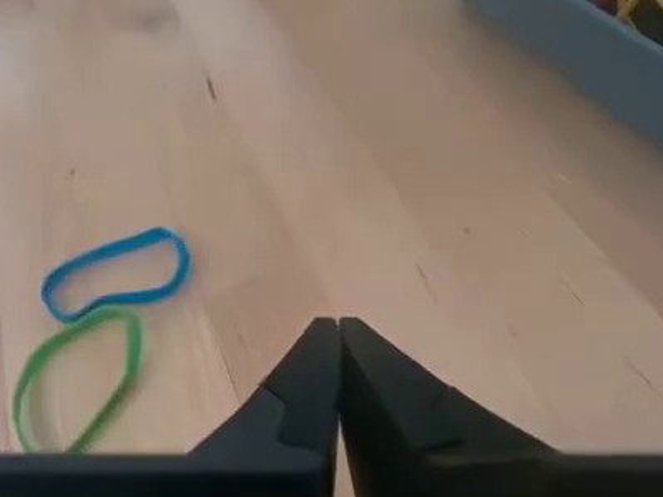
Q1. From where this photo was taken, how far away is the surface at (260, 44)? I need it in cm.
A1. From the viewpoint of this photo, the surface at (260, 44) is 30.6 cm away.

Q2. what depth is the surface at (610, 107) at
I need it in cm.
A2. The surface at (610, 107) is at a depth of 22.1 cm.

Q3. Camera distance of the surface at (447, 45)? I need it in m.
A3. The estimated depth of the surface at (447, 45) from the camera is 0.272 m.

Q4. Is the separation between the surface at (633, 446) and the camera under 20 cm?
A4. Yes.

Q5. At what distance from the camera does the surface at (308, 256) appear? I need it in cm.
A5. From the lens, the surface at (308, 256) is about 22.2 cm away.

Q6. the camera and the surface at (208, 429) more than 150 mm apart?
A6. Yes.

